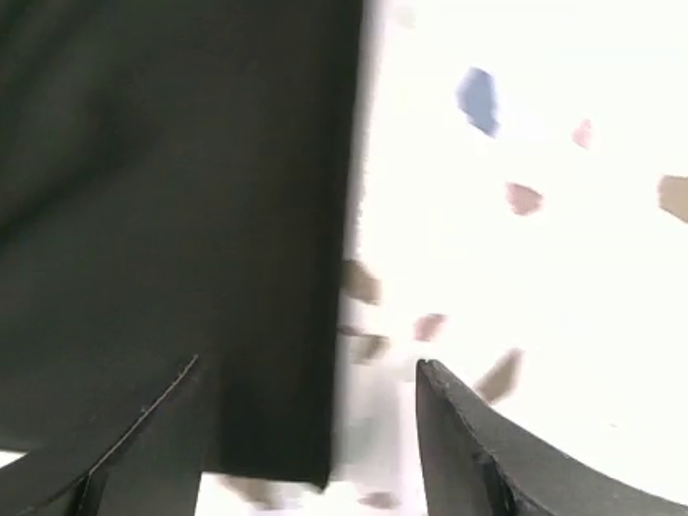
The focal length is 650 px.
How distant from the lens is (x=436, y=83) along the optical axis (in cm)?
18.4

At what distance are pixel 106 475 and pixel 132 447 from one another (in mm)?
10

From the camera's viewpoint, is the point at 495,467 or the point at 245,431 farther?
the point at 245,431

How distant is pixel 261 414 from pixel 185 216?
62 millimetres

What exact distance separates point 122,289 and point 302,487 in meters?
0.080

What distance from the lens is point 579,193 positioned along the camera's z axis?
17.8cm

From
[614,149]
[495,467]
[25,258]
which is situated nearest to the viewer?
[495,467]

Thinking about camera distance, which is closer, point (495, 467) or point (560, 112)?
point (495, 467)

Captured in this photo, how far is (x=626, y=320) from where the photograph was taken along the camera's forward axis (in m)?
0.176

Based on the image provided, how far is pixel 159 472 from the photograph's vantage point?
0.340 ft

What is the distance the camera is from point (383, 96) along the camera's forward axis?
0.186 metres

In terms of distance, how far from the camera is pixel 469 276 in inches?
7.17

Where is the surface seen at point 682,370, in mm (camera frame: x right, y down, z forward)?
(93, 31, 174)

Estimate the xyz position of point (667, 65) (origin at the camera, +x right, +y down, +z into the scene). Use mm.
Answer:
(89, -53, 175)

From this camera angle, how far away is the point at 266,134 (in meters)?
0.188

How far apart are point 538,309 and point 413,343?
0.036m

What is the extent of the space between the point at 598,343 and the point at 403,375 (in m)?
0.055

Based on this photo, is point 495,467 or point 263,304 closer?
point 495,467

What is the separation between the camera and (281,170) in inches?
7.36

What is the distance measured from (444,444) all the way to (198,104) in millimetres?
128

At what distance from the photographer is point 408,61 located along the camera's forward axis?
18.5 cm

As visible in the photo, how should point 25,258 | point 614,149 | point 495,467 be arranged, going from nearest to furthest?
1. point 495,467
2. point 614,149
3. point 25,258

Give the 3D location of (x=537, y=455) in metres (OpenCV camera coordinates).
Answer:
(0.027, 0.028, 0.089)
